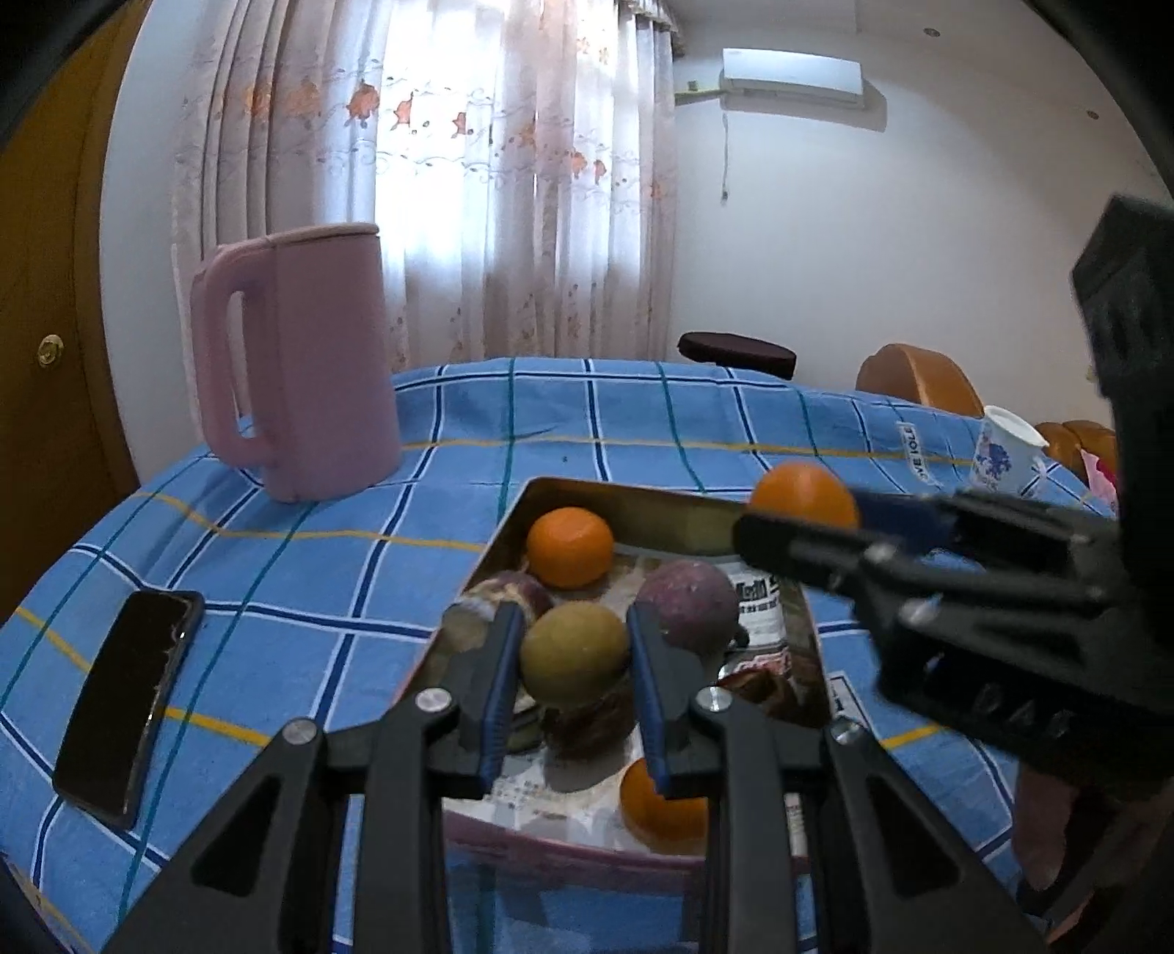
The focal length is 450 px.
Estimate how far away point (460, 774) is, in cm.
6.5
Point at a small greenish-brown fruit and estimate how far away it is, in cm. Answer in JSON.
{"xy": [572, 657], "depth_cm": 10.0}
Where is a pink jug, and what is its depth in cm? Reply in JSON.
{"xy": [323, 439], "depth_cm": 30.2}
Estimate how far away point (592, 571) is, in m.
0.236
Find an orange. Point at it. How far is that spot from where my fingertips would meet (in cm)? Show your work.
Where the fingertips would meet: at (573, 619), depth ≈ 13.1 cm
Orange: at (569, 541), depth ≈ 23.1 cm
Ahead = object depth - fingertip depth = 23.1 - 13.1 = 10.0 cm
Right of the fingertips ≈ -0.2 cm
Down from the fingertips ≈ -1.4 cm
Total distance = √(ahead² + right² + down²) = √(10.0² + (-0.2)² + (-1.4)²) = 10.1 cm
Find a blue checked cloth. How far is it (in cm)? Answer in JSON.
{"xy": [328, 601], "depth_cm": 21.9}
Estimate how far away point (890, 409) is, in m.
0.441
